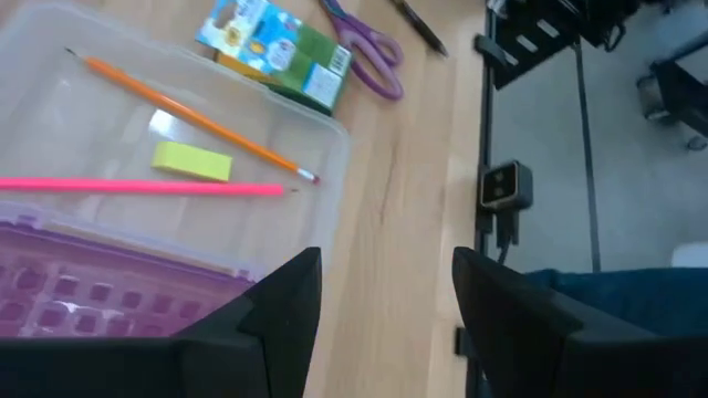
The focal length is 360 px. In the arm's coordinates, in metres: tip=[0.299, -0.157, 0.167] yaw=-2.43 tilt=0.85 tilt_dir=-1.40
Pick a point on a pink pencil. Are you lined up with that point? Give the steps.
Pink pencil: at (55, 186)
Where the gripper would land if lowered vertically: (247, 302)
Error right in the picture: about -0.120 m
Error up in the picture: about 0.061 m
Picture right, in the arm's axes = (cos(yaw), sin(yaw)) = (cos(-2.43), sin(-2.43)) = (-0.757, -0.653)
Picture up, in the arm's axes = (-sin(yaw), cos(yaw)) = (0.653, -0.757)
Move = error right * picture right + error up * picture up = -0.120 * (-0.757, -0.653) + 0.061 * (0.653, -0.757) = (0.131, 0.032) m
Goal = tip + move = (0.299, -0.157) + (0.131, 0.032) = (0.430, -0.125) m
Length of the move = sqrt(0.131^2 + 0.032^2) = 0.135 m
Lined up (within 0.02 m)? 0.135 >= 0.02, so no
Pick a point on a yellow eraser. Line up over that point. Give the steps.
Yellow eraser: at (180, 158)
Where the gripper would land if lowered vertically: (247, 302)
Error right in the picture: about -0.057 m
Error up in the picture: about 0.091 m
Picture right, in the arm's axes = (cos(yaw), sin(yaw)) = (cos(-2.43), sin(-2.43)) = (-0.757, -0.653)
Picture up, in the arm's axes = (-sin(yaw), cos(yaw)) = (0.653, -0.757)
Move = error right * picture right + error up * picture up = -0.057 * (-0.757, -0.653) + 0.091 * (0.653, -0.757) = (0.103, -0.032) m
Goal = tip + move = (0.299, -0.157) + (0.103, -0.032) = (0.402, -0.189) m
Length of the move = sqrt(0.103^2 + (-0.032)^2) = 0.108 m
Lined up before the move (within 0.02 m)? 0.108 >= 0.02, so no
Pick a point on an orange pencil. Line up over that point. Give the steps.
Orange pencil: at (96, 65)
Where the gripper would land if lowered vertically: (247, 302)
Error right in the picture: about -0.118 m
Error up in the picture: about 0.148 m
Picture right, in the arm's axes = (cos(yaw), sin(yaw)) = (cos(-2.43), sin(-2.43)) = (-0.757, -0.653)
Picture up, in the arm's axes = (-sin(yaw), cos(yaw)) = (0.653, -0.757)
Move = error right * picture right + error up * picture up = -0.118 * (-0.757, -0.653) + 0.148 * (0.653, -0.757) = (0.186, -0.035) m
Goal = tip + move = (0.299, -0.157) + (0.186, -0.035) = (0.485, -0.192) m
Length of the move = sqrt(0.186^2 + (-0.035)^2) = 0.189 m
Lined up before the move (within 0.02 m)? 0.189 >= 0.02, so no
